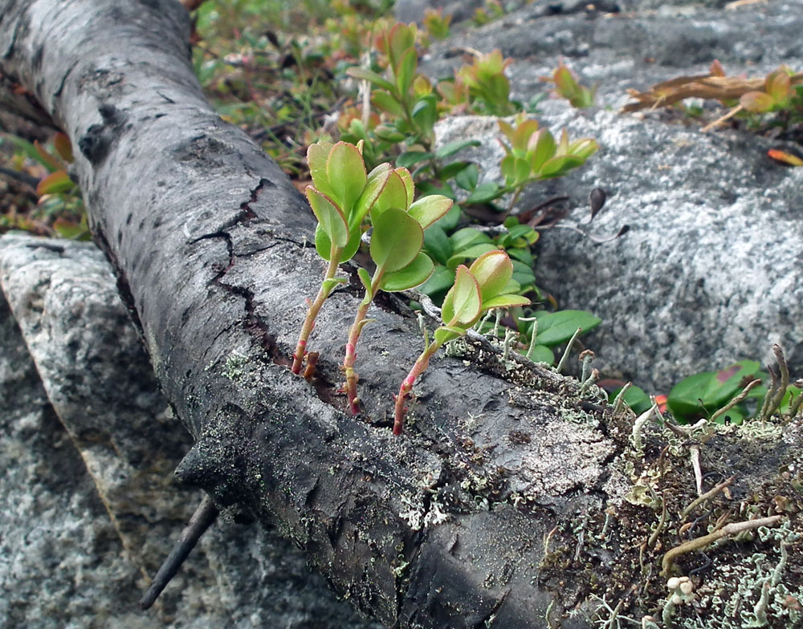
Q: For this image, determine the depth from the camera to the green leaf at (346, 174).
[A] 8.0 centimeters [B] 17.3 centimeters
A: [B] 17.3 centimeters
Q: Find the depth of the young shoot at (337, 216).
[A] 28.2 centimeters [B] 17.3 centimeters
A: [B] 17.3 centimeters
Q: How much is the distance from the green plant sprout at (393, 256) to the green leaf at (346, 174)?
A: 1.9 centimeters
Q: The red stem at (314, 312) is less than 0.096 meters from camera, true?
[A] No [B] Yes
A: [A] No
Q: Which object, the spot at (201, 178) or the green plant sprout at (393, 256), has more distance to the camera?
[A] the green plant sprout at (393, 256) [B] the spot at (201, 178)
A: [B] the spot at (201, 178)
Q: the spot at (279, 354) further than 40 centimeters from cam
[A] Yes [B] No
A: [B] No
